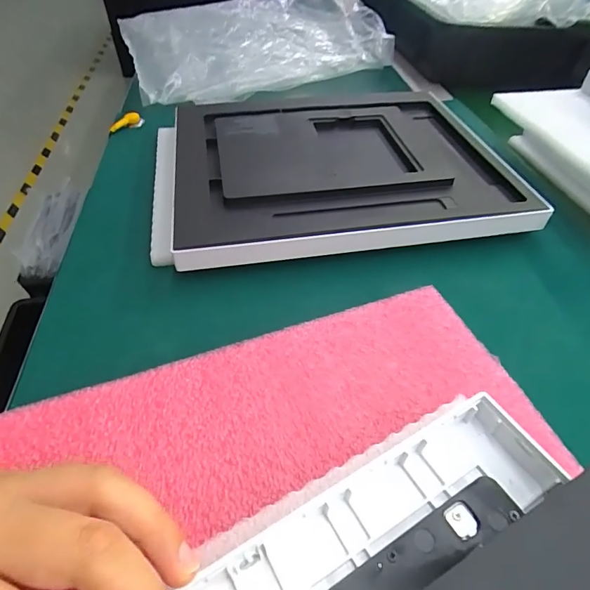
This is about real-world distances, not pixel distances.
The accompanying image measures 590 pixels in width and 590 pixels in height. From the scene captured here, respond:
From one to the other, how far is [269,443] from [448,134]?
36.6cm

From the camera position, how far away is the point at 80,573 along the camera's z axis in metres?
0.121

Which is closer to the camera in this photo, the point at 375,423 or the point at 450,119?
the point at 375,423

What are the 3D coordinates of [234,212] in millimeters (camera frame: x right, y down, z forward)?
(-51, -70, 342)

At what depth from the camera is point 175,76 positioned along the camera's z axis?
52.0 centimetres

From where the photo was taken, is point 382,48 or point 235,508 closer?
point 235,508

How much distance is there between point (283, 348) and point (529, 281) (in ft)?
0.686

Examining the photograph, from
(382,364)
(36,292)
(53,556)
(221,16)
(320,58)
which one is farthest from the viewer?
(36,292)

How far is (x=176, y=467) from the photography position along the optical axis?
0.196 metres

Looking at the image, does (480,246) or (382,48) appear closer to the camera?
(480,246)

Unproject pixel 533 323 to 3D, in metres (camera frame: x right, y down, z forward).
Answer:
(0.173, 0.021, 0.295)

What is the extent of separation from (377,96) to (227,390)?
0.381 m

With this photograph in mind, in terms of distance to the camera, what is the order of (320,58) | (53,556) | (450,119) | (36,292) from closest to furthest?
(53,556) < (450,119) < (320,58) < (36,292)

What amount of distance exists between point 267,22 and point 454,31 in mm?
309

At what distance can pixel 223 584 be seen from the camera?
0.153 meters

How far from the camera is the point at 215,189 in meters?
0.346

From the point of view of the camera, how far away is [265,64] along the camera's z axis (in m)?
0.575

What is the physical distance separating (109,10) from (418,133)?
8.147ft

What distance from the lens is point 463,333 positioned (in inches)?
9.88

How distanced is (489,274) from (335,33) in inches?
19.58

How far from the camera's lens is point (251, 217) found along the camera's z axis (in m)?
0.339

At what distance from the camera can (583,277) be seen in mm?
329

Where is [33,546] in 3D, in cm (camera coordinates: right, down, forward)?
(-7.9, 7.6, 12.2)
